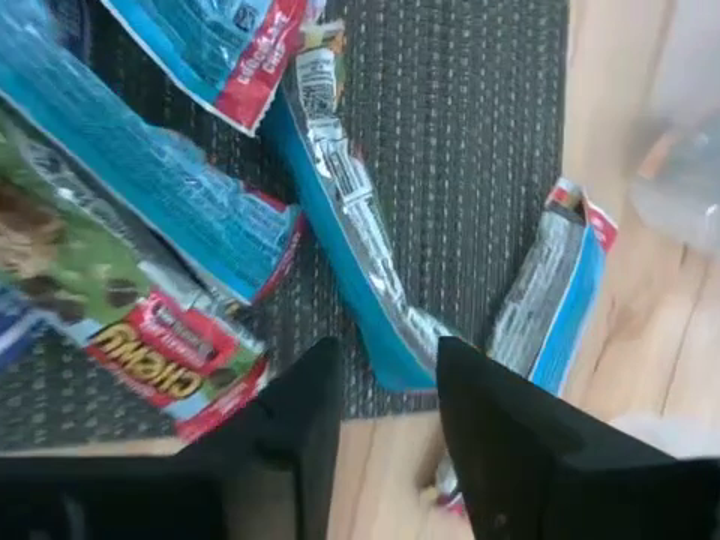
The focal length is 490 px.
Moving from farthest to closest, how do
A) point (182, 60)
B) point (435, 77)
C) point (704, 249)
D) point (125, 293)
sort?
point (704, 249) → point (435, 77) → point (125, 293) → point (182, 60)

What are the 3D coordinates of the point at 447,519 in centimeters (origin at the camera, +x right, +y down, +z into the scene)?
(3.5, 10.1, 19.7)

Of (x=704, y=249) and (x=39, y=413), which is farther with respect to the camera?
(x=704, y=249)

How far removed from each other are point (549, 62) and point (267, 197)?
137 mm

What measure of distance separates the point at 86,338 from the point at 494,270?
0.147 m

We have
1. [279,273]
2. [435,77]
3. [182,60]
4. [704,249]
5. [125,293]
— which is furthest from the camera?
[704,249]

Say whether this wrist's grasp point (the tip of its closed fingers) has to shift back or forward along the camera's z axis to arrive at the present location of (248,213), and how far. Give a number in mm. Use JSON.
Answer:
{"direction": "forward", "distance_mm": 32}

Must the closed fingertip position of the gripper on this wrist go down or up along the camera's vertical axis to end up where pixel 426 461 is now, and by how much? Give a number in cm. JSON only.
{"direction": "down", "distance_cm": 5.6}

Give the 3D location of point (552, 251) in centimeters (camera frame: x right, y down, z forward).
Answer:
(7.4, -0.7, 19.1)

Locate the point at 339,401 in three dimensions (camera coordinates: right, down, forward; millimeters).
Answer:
(-4, 25, 94)

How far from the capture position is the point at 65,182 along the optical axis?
12.3 centimetres

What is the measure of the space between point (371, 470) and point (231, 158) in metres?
0.123

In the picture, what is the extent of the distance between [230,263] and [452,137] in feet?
0.329

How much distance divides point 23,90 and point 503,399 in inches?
4.70

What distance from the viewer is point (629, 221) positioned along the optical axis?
0.225 m

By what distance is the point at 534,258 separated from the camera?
0.193 m

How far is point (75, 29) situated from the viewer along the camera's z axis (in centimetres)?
13.9

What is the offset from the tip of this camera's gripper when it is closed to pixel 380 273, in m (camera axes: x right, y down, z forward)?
(-0.001, -0.018, 0.039)

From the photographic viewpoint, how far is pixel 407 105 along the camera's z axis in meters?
0.181

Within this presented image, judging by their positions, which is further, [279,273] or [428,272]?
[428,272]

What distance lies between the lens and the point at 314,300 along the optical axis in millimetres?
171

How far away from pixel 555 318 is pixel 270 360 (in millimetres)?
108

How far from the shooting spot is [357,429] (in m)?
0.180

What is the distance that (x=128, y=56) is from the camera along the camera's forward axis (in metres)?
0.145

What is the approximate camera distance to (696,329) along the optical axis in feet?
0.803

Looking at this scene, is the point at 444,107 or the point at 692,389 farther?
the point at 692,389

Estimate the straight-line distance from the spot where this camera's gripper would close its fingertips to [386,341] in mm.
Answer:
48
